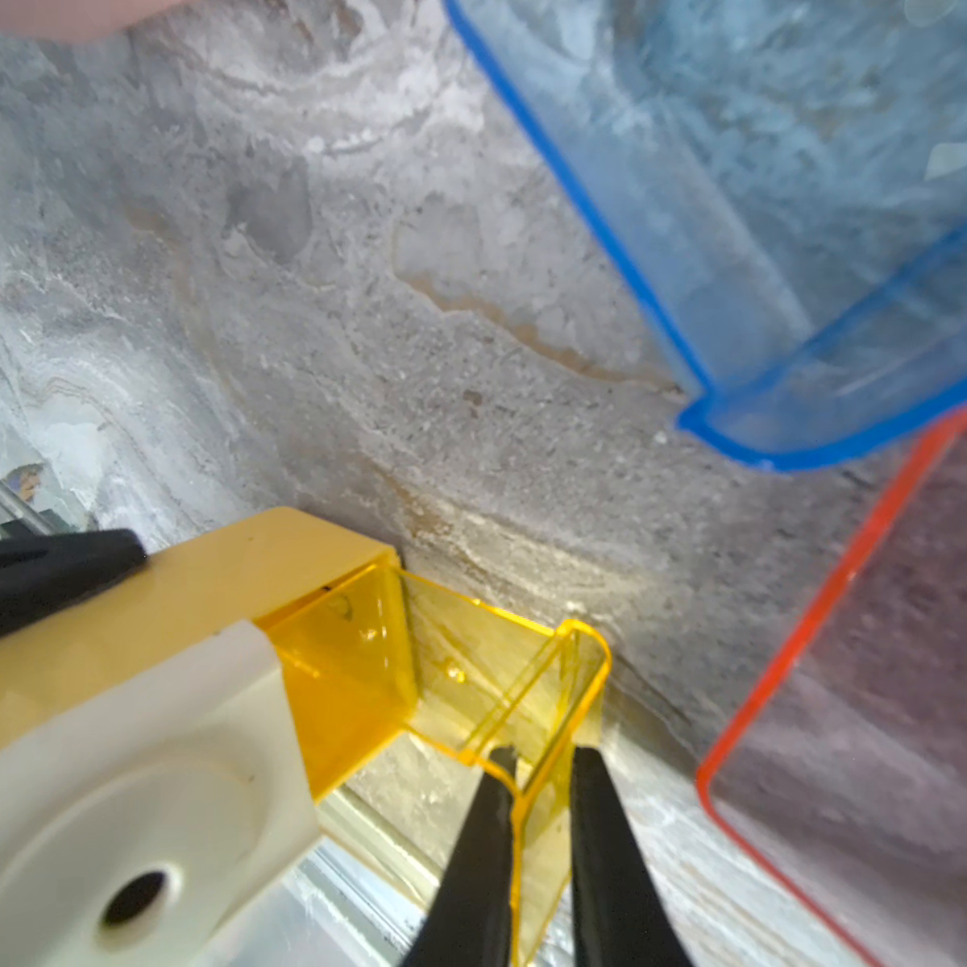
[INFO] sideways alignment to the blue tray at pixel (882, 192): Right by 3.5 centimetres.
